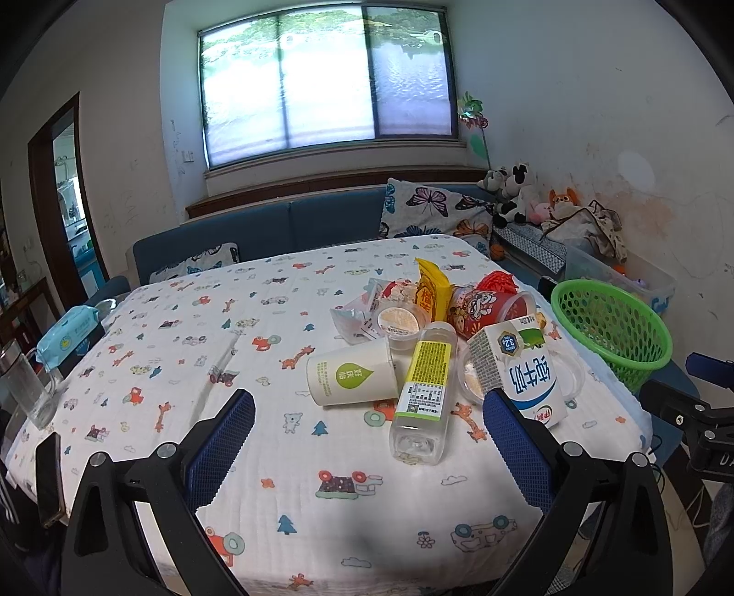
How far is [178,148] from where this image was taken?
1297 mm

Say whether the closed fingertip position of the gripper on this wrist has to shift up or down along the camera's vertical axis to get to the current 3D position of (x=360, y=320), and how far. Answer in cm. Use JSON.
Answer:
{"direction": "up", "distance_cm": 2.4}

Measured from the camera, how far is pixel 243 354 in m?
0.373

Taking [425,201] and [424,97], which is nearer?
[425,201]

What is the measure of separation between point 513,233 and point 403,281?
1.197 metres

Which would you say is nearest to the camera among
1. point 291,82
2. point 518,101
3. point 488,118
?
point 518,101

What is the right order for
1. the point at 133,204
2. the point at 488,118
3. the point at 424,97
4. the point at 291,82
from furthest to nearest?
the point at 424,97 → the point at 291,82 → the point at 488,118 → the point at 133,204

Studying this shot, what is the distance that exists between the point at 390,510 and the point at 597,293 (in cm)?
57.1

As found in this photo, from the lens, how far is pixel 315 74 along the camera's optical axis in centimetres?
155.7

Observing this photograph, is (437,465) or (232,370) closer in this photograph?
(437,465)

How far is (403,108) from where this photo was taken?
5.855ft

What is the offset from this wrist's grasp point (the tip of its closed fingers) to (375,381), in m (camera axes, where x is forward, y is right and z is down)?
(0.118, 0.009, 0.027)

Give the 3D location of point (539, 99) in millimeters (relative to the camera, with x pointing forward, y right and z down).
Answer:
(948, 912, -1120)

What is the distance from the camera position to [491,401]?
103 millimetres

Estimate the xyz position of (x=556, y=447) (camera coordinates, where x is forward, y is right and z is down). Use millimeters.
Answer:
(65, 59, 42)

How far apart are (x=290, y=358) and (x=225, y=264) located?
1.159 metres

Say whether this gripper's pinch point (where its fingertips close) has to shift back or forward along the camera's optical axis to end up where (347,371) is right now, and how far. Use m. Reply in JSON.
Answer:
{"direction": "forward", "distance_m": 0.124}

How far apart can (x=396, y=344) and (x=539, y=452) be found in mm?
257

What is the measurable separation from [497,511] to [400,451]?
0.332ft

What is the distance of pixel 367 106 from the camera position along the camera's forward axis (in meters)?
1.754

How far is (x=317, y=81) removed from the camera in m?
1.594

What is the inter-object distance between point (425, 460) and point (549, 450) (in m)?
0.171

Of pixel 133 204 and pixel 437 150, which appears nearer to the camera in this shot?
pixel 133 204

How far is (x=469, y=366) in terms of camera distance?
27.3 centimetres

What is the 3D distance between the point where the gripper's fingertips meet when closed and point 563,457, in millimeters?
92

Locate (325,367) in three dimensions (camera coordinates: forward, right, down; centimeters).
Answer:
(26.2, -3.8, 5.3)

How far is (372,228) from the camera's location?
1.408 metres
